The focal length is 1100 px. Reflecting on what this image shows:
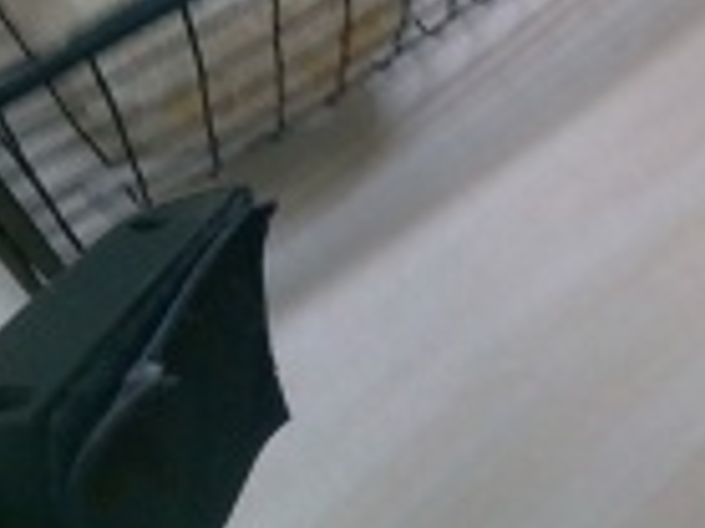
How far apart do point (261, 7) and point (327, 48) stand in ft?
0.075

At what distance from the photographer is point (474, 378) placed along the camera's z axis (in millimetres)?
209

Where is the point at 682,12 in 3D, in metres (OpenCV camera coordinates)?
(0.072, -0.055, 0.231)

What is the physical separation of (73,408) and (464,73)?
16.6 centimetres

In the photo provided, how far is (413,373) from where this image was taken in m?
0.209

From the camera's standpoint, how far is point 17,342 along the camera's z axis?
0.254 ft

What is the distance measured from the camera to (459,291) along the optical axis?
213 mm

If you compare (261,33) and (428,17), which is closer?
(261,33)

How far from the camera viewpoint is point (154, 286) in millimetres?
84

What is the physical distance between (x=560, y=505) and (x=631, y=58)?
0.094 meters

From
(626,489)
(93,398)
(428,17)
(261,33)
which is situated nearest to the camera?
(93,398)

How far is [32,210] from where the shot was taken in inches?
8.40

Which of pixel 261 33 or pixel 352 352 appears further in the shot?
pixel 352 352

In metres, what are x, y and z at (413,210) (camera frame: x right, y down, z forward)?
(0.012, -0.011, 0.217)

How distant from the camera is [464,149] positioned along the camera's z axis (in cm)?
22.1

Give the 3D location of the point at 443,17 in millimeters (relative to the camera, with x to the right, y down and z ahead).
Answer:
(19, -51, 227)

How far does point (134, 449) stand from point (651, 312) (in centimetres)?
15.5

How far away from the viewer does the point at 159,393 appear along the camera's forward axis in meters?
0.081

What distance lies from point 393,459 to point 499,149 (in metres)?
0.064

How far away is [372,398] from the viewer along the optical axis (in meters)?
0.208

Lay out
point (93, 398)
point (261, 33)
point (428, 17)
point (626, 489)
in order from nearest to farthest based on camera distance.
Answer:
point (93, 398), point (261, 33), point (626, 489), point (428, 17)

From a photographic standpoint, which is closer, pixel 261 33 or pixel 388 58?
pixel 261 33

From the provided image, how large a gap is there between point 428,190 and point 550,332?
3.7cm
